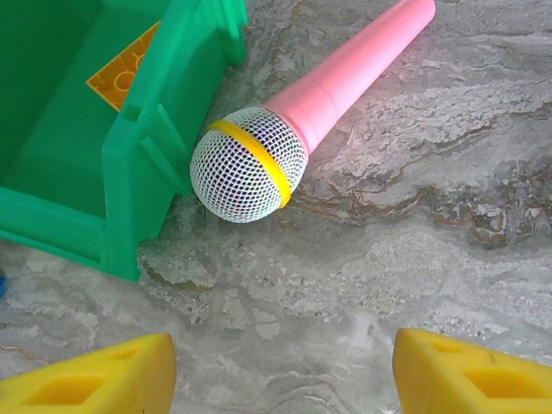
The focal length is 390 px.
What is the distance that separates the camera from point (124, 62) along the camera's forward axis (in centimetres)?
21.8

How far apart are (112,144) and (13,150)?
0.125 metres

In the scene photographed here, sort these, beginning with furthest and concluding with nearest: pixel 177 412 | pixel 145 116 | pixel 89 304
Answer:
1. pixel 89 304
2. pixel 177 412
3. pixel 145 116

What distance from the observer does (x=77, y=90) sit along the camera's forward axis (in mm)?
238

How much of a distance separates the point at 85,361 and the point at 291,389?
0.124 metres

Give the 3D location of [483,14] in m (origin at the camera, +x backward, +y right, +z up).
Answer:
(-0.240, 0.132, 0.123)

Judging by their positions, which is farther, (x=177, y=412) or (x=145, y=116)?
(x=177, y=412)

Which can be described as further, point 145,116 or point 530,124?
point 530,124

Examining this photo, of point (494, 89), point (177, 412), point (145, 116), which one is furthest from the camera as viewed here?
point (494, 89)

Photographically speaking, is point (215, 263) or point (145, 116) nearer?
point (145, 116)

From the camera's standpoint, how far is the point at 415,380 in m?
0.080

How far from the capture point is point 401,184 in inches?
8.15

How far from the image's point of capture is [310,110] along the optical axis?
185 millimetres

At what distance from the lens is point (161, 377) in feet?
0.278

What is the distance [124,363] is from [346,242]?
141 mm

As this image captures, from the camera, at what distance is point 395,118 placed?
22.0 cm

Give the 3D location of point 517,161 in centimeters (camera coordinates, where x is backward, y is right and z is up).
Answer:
(-20.6, 13.2, 2.5)

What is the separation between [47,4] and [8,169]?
0.098 m

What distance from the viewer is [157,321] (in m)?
0.193

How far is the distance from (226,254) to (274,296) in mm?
33

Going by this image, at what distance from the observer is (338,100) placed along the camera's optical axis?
195 mm

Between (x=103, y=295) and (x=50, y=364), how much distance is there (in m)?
0.040

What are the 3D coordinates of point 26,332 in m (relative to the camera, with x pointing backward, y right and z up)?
(-0.196, -0.128, -0.064)
